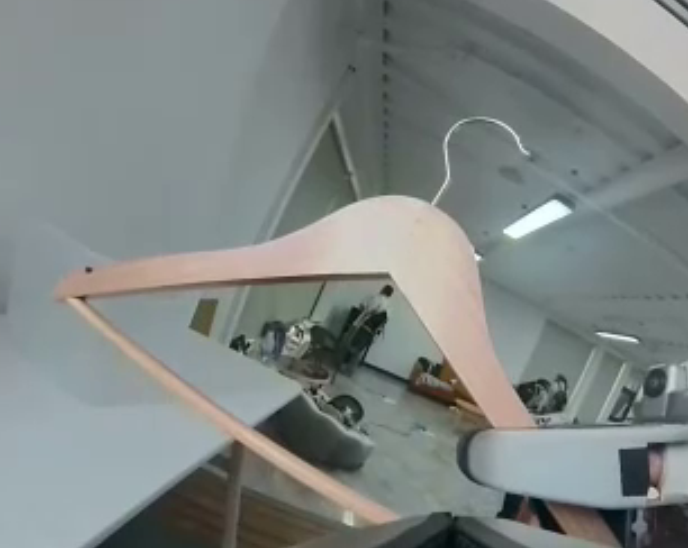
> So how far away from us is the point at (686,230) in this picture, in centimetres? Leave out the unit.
184.0
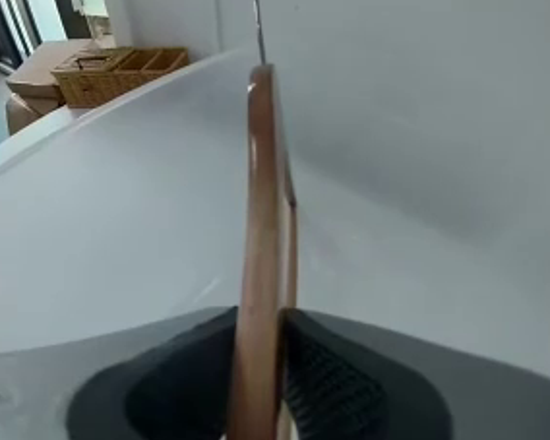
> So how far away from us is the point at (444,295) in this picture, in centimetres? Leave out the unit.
36.2
